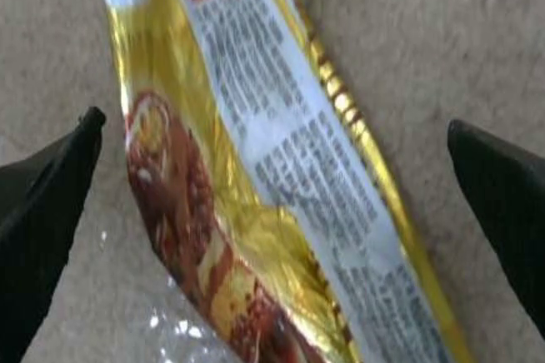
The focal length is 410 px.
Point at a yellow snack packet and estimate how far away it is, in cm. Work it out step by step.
Pixel: (254, 173)
Edges: (131, 186), (347, 91)
Apparent size = √((347 − 131)² + (186 − 91)²) = 236 px
Real size ≈ 6.7 cm
Distance = focal length × real size / apparent size = 410 × 6.7 / 236 = 11.6 cm
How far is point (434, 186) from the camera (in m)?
0.117
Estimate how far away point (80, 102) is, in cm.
14.6
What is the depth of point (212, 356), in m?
0.120
